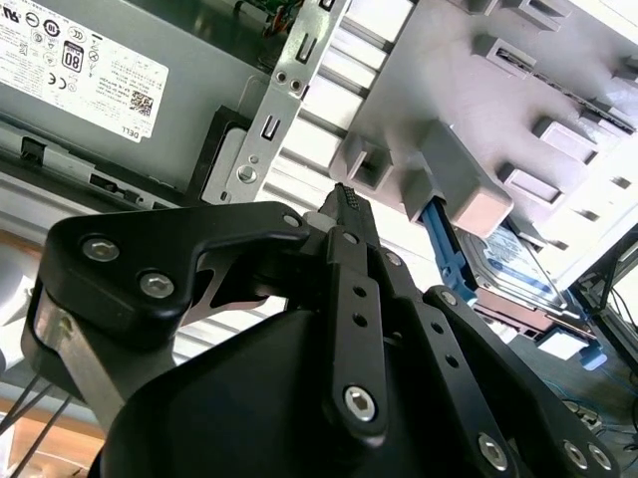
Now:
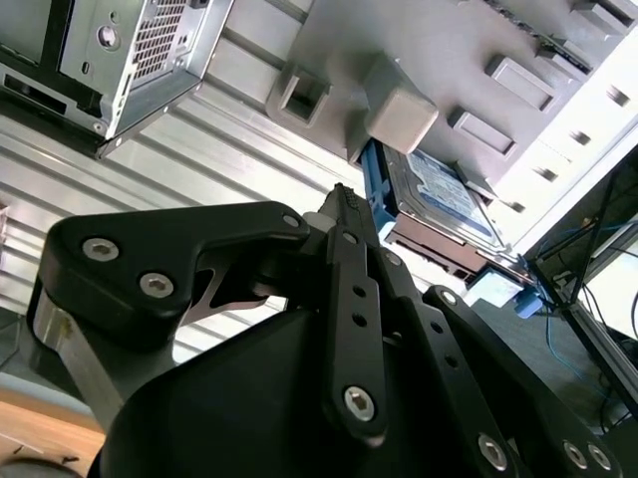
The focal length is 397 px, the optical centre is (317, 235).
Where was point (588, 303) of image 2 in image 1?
[617, 305]
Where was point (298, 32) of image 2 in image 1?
[360, 106]
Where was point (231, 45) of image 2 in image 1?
[302, 121]
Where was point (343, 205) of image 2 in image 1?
on the gripper
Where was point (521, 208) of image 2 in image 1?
[565, 246]
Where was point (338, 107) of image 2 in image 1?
[396, 169]
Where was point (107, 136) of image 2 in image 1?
hidden
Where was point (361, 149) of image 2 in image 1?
[422, 210]
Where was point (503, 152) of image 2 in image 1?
[551, 201]
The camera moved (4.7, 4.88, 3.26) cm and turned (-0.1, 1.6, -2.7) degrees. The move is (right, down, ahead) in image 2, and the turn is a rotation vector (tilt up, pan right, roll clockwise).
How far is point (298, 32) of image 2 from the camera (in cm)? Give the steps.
In image 1: (360, 106)
Lens distortion: small
Corrected for the turn = (360, 106) rotated by (0.1, -1.6, 2.7) degrees = (355, 108)
Shift in y = 108 − 32 = 76 px
Pixels from centre = 108 − 235 = -127 px
Depth = (focal length × move down − pixels from centre × move ahead) / shift = (397 × 4.88 − (-127) × 3.26) / 76 = (1937.36 − (-414.02)) / 76 = 2351.38 / 76 = 30.9 cm
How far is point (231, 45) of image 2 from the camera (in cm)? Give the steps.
In image 1: (302, 121)
Lens distortion: small
Corrected for the turn = (302, 121) rotated by (0.1, -1.6, 2.7) degrees = (296, 119)
Shift in y = 119 − 45 = 74 px
Pixels from centre = 119 − 235 = -116 px
Depth = (focal length × move down − pixels from centre × move ahead) / shift = (397 × 4.88 − (-116) × 3.26) / 74 = (1937.36 − (-378.16)) / 74 = 2315.52 / 74 = 31.3 cm
